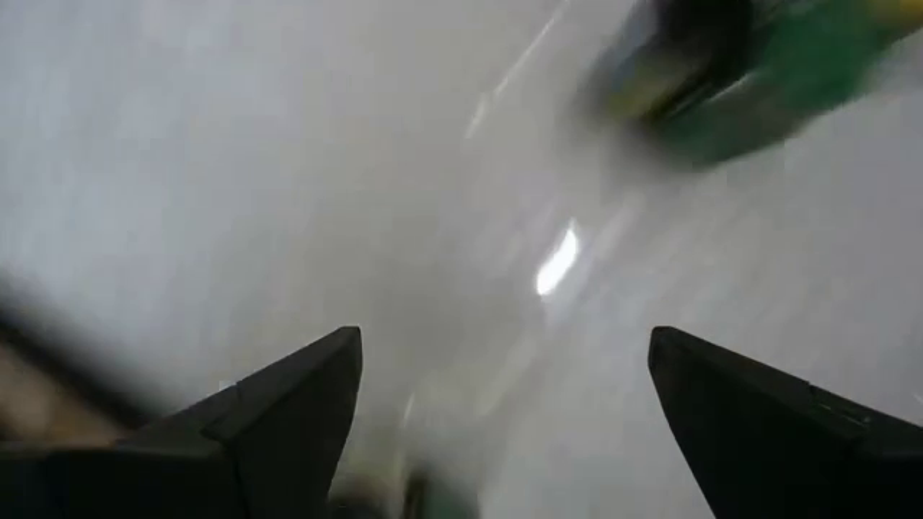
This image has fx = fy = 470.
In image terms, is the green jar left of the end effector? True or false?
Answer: False
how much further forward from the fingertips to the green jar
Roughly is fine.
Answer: 4 inches
